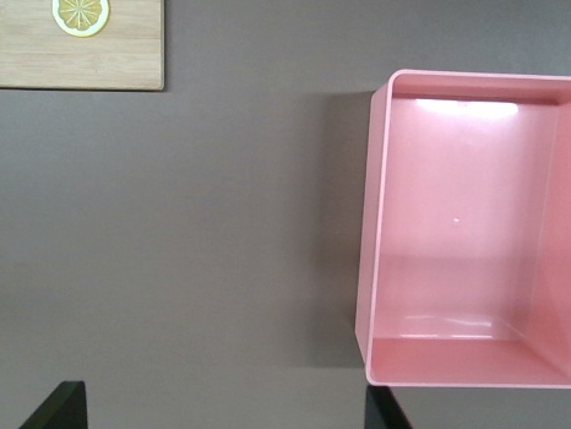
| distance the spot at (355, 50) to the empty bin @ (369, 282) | 0.26 m |
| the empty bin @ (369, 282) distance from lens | 0.51 m |
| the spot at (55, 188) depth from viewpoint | 0.54 m |
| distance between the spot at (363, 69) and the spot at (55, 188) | 0.38 m |
